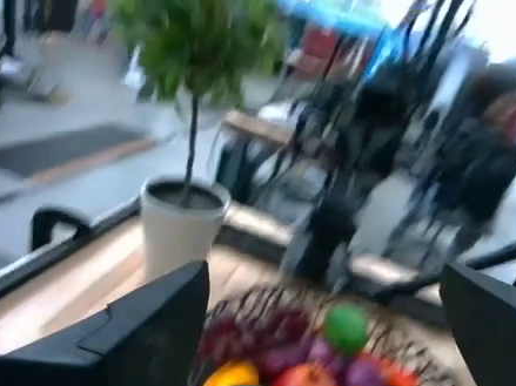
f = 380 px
**Question:** Which side, right or left, should the arm veer to avoid clipping the lime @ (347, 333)?
**Answer:** left

**Question:** Camera's view: is leftward or rightward the way to push the potted plant so it ends up touching the lime?
**Answer:** rightward

**Question:** If you crop this photo a little at a time from the top edge, which of the lime or the potted plant gets cut off first?
**Answer:** the potted plant

**Question:** If the potted plant slid a bit leftward in the camera's view, would the room between it and the gripper become larger or smaller?
**Answer:** larger

